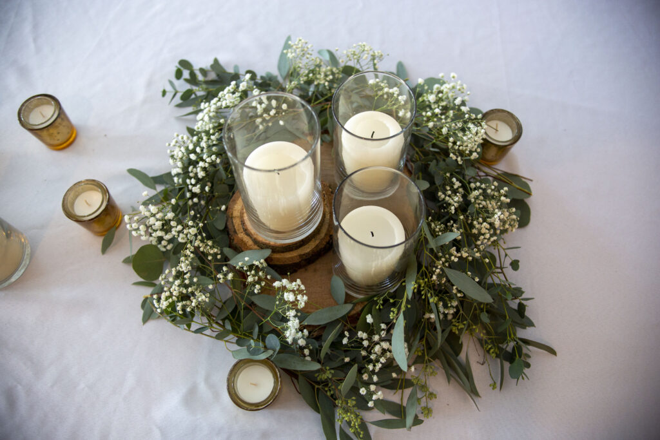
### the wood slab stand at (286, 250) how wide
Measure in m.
approx. 0.108m

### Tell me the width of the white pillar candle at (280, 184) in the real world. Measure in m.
approx. 0.064m

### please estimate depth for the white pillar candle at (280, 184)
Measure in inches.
approx. 17.7in

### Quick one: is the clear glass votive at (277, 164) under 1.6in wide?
no

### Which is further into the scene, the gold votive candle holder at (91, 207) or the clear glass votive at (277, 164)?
the gold votive candle holder

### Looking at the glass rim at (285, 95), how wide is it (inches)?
approx. 3.6in

